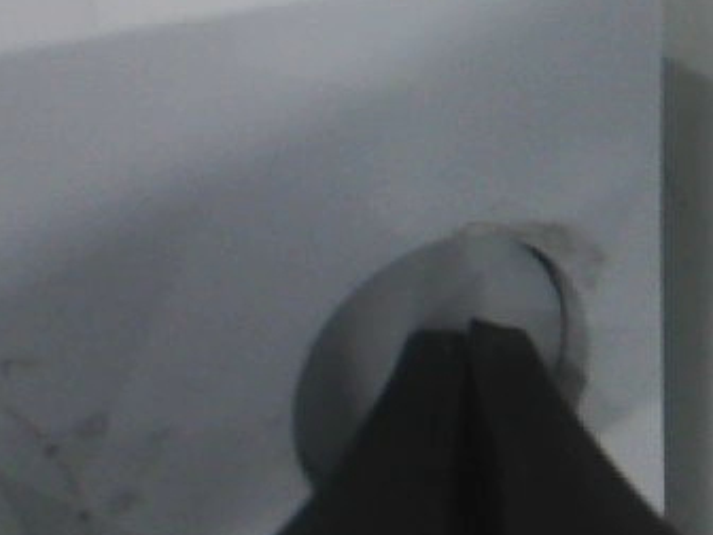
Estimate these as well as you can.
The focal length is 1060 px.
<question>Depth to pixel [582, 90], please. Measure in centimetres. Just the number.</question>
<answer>11.1</answer>
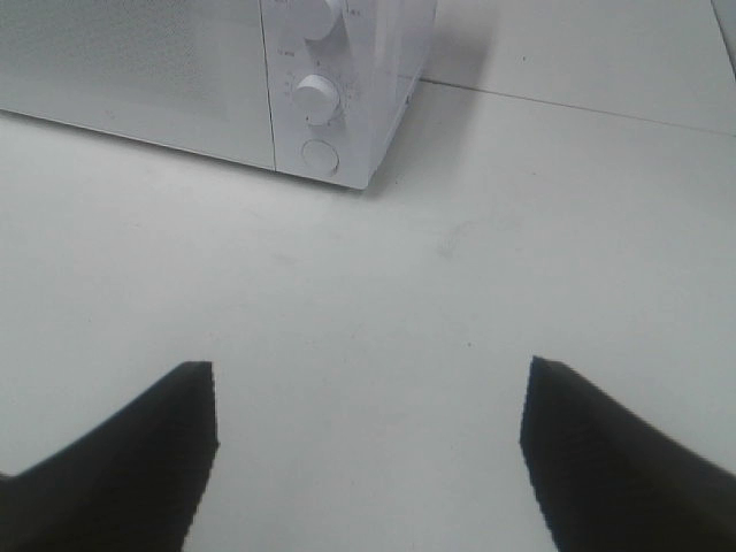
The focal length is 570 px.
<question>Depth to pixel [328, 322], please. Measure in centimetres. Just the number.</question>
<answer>45.6</answer>
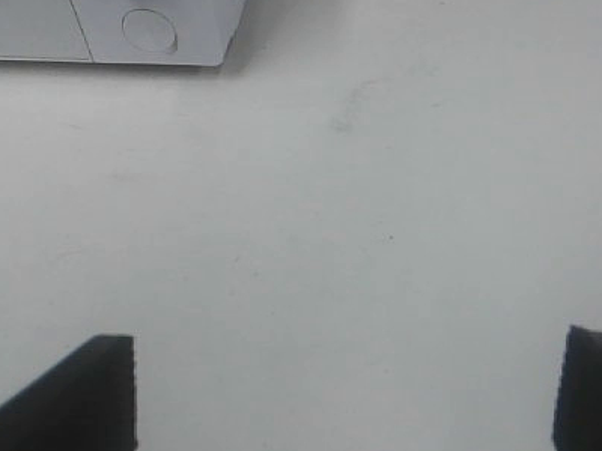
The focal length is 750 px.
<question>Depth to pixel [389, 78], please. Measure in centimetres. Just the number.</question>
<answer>53.1</answer>
